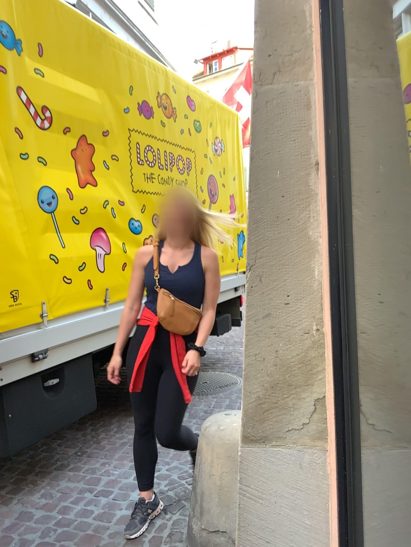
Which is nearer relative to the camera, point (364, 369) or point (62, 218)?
point (364, 369)

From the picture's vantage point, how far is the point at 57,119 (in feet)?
8.48

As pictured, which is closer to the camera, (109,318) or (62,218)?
(62,218)

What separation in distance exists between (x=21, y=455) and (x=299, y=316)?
8.08ft

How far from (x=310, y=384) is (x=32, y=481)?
210cm

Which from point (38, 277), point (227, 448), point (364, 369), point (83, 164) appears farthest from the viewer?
point (83, 164)

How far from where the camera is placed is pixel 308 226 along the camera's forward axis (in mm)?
1144

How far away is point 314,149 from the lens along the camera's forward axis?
1132 millimetres

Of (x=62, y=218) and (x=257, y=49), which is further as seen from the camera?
(x=62, y=218)

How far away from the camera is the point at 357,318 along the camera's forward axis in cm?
106

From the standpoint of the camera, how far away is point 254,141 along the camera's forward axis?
3.90 feet

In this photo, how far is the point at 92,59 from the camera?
2.85m

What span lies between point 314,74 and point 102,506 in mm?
2171

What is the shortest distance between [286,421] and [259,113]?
782mm

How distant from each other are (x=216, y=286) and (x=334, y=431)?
122 cm

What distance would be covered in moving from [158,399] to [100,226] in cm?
127

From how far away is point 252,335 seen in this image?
1.15 meters

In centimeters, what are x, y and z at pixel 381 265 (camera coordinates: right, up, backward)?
(40, 2, -105)

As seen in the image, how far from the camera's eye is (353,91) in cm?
110

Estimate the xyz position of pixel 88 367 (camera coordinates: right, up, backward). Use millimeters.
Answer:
(-735, -593, -2832)

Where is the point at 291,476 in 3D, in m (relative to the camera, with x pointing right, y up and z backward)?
(0.21, -0.51, -1.13)

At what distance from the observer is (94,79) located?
288cm

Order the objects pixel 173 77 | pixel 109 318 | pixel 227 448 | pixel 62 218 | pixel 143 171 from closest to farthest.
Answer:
pixel 227 448 < pixel 62 218 < pixel 109 318 < pixel 143 171 < pixel 173 77
